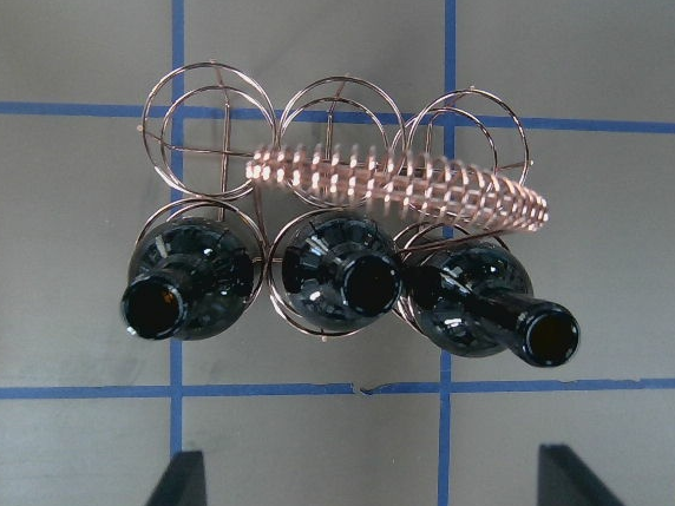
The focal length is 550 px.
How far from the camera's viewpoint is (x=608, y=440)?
1.678 feet

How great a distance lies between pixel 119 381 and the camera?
1.525 ft

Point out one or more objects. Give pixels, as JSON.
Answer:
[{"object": "coiled handle", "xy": [419, 188]}, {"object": "bottles", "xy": [336, 276]}]

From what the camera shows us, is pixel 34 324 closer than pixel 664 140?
Yes

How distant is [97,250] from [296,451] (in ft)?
0.804

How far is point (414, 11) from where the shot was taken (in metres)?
0.479

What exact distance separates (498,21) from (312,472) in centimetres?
43.4

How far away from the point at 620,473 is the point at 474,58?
408 mm

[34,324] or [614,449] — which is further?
[614,449]

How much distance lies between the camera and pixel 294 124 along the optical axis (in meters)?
0.472

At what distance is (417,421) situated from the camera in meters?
0.492

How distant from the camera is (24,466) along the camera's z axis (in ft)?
1.506

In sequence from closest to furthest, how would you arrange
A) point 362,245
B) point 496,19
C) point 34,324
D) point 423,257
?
point 362,245, point 423,257, point 34,324, point 496,19

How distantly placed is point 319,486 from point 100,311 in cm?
24.4

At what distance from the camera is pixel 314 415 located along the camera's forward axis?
19.00 inches

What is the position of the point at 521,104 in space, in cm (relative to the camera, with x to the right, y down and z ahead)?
(16.5, -13.4, 49.2)

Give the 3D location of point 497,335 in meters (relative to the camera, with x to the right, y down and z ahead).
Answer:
(0.076, 0.039, 0.260)

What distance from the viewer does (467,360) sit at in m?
0.495
